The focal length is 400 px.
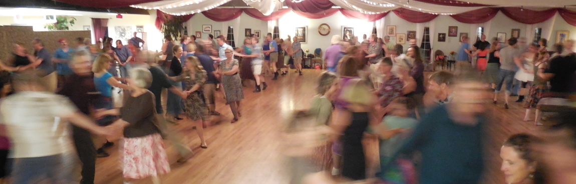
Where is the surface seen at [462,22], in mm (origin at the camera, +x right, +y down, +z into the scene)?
(6115, -2430, 14148)

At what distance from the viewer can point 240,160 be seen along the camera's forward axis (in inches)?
179

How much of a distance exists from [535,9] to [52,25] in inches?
625

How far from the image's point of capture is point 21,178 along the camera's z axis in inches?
101

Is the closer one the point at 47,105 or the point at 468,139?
the point at 468,139

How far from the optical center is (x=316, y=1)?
906 cm

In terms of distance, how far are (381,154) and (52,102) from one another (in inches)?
86.0

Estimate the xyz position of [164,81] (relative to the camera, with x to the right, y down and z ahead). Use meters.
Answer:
(-1.41, -0.12, 4.61)

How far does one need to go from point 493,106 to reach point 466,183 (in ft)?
20.8

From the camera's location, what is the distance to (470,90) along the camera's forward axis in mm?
1970

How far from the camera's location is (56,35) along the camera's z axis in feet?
33.0

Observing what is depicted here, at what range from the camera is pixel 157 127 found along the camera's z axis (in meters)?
3.34

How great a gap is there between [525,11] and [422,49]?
3.48 meters

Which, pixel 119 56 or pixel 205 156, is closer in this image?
pixel 205 156

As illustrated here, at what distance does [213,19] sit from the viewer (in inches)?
600

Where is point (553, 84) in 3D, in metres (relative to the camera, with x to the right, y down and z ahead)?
(3.25, -0.09, 4.95)

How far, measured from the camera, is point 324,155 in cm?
346

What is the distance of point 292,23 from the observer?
15.1 metres

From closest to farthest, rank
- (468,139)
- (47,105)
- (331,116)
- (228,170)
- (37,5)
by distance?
(468,139) → (47,105) → (331,116) → (228,170) → (37,5)

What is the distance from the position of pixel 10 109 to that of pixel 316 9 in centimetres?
777

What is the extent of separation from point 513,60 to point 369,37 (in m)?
6.39

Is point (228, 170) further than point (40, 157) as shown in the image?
Yes

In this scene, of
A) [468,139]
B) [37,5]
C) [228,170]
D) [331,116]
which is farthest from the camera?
[37,5]
